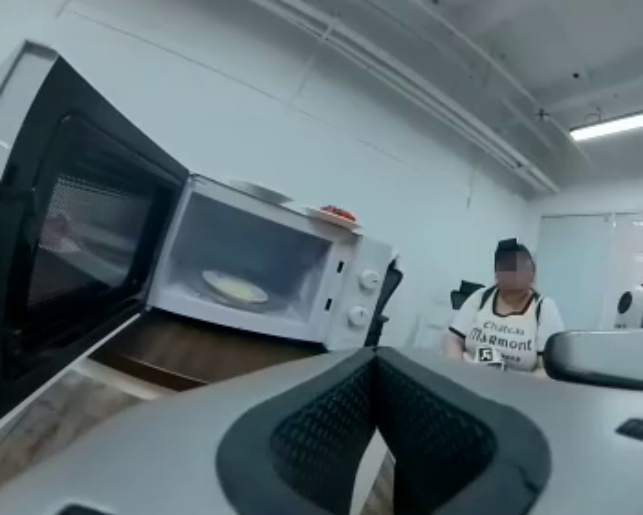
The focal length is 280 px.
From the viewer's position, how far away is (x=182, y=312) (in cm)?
47.2

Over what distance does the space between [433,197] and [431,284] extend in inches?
39.84

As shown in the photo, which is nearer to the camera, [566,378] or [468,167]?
[566,378]

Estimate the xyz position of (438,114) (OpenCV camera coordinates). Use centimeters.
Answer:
(120.9, -150.1, 247.5)

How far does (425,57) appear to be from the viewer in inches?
92.14

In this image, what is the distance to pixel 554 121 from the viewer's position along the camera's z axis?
79.01 inches

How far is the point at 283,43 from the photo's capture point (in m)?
2.223

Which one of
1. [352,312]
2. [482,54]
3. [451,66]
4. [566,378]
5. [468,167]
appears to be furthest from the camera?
[468,167]

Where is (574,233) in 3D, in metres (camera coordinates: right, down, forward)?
(3.279, -0.179, 2.709)

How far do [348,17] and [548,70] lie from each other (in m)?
2.457

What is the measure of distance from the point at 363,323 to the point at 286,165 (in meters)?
2.140

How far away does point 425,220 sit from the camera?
113.76 inches

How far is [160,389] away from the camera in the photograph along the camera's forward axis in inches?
13.21

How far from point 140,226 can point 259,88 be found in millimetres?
2424

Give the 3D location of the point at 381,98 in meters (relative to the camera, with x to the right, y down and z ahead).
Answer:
(0.600, -1.694, 2.575)

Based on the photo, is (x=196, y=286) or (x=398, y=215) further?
(x=398, y=215)

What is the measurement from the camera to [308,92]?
2.369 metres

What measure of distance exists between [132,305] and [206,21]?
286.7cm

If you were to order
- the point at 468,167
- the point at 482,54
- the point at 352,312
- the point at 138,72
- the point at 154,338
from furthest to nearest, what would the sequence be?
the point at 468,167 → the point at 138,72 → the point at 482,54 → the point at 352,312 → the point at 154,338

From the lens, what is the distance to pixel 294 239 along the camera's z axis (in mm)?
758

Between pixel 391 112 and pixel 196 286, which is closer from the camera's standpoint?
pixel 196 286

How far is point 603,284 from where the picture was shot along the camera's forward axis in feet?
7.574

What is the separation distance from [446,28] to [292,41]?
5.227ft
